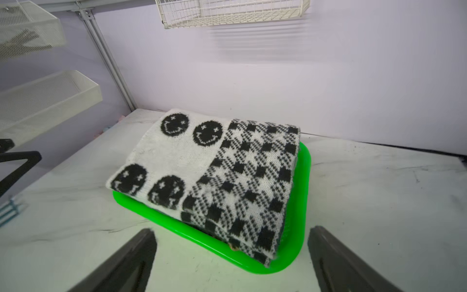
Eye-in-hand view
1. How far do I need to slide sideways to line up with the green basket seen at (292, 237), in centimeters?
8.9 cm right, roughly.
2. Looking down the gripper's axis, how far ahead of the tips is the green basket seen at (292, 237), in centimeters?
Estimated 9.5 cm.
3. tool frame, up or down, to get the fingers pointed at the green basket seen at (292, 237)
It's down in the gripper's frame.
